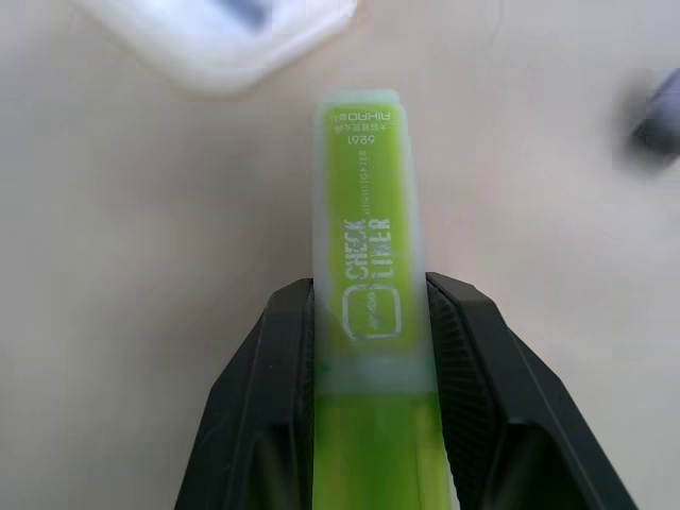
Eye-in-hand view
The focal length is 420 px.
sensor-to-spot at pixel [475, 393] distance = 6.2 centimetres
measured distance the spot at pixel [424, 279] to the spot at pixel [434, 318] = 0.9 centimetres
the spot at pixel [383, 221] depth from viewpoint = 9.2 centimetres
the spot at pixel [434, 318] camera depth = 8.3 centimetres
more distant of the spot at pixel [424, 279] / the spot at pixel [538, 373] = The spot at pixel [424, 279]
